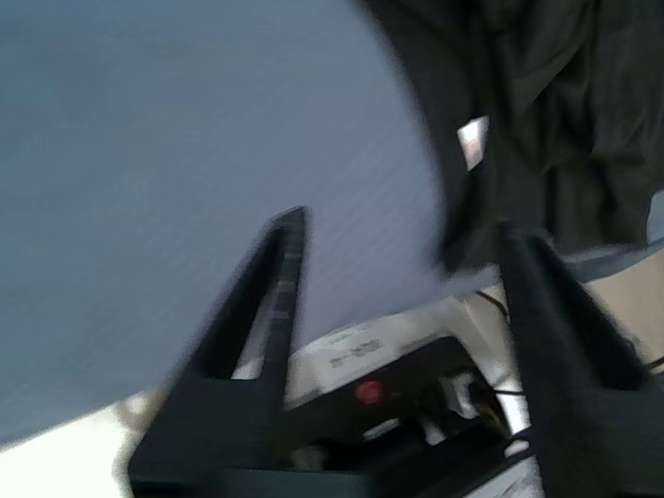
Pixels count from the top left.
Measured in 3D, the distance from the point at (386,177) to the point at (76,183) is 15.0 cm.
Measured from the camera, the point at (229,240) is 25.9 cm away.
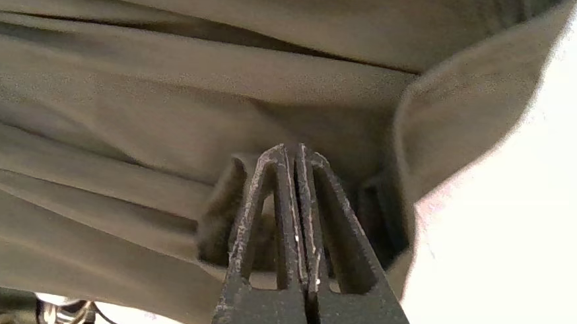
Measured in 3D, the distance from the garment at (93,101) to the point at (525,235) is 21.4 cm.
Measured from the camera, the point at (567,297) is 23.7 cm away.
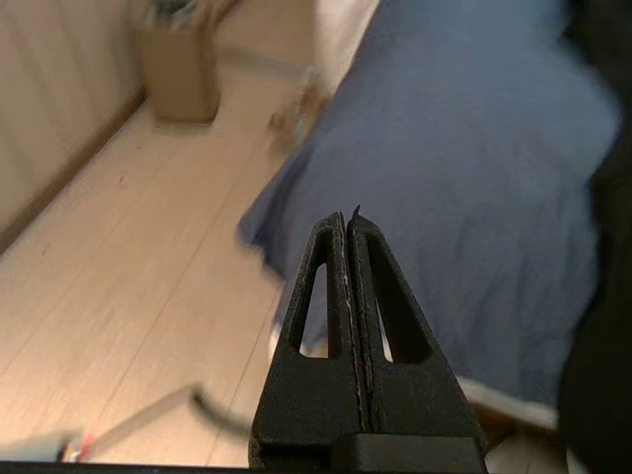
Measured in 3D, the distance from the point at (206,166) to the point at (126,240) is 28.8 cm.
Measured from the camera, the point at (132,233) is 106.7 cm away.
